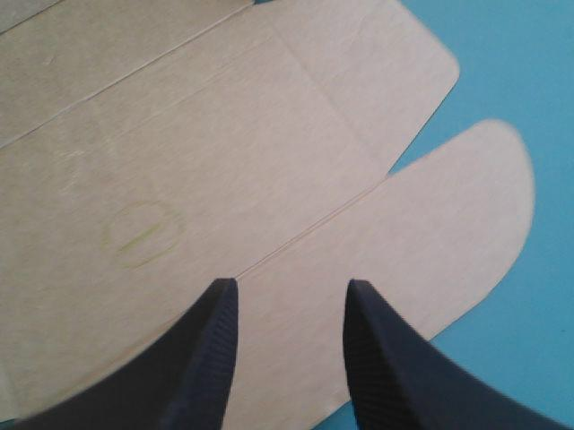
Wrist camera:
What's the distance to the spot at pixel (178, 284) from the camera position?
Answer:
Around 11.5 in.
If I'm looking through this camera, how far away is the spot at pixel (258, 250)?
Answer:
Around 11.9 in.
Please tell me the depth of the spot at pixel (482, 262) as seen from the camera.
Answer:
Around 11.7 in.
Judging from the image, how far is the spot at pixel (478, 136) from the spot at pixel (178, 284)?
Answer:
Around 9.4 in.
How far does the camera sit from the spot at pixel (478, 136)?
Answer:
Around 13.0 in.
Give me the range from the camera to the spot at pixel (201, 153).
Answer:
Around 12.8 in.
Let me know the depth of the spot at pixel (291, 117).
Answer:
Around 13.3 in.
